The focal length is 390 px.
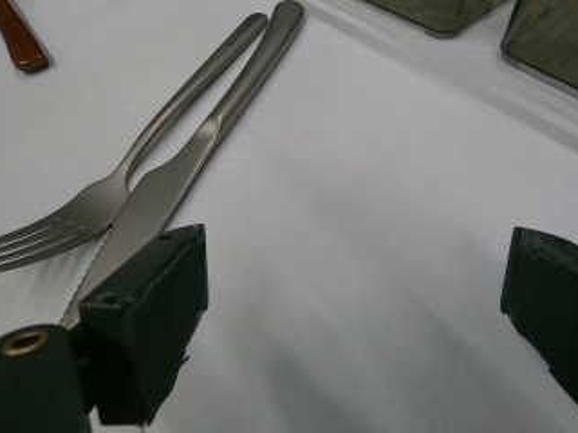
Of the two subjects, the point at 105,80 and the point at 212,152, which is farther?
the point at 105,80

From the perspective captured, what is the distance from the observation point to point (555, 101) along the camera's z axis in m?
0.16

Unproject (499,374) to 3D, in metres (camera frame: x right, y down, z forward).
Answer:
(0.059, 0.044, 0.105)

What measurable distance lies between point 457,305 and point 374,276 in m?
0.03

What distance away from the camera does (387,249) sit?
132 millimetres

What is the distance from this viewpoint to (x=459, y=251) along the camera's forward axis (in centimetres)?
12.9

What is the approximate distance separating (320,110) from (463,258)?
0.296ft

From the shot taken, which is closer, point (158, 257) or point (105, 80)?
point (158, 257)

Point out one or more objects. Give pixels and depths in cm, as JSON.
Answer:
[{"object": "steel fork", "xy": [114, 193], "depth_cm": 15.8}]

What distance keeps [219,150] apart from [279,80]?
0.169 ft

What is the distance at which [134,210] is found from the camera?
0.492 ft

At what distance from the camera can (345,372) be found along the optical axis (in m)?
0.11

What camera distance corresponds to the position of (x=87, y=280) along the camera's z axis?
0.14m

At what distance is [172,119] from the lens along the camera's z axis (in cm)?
18.4

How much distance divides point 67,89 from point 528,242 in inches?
8.62

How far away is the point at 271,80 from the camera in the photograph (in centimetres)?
19.4

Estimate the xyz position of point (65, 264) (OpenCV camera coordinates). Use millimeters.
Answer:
(-79, 17, 144)
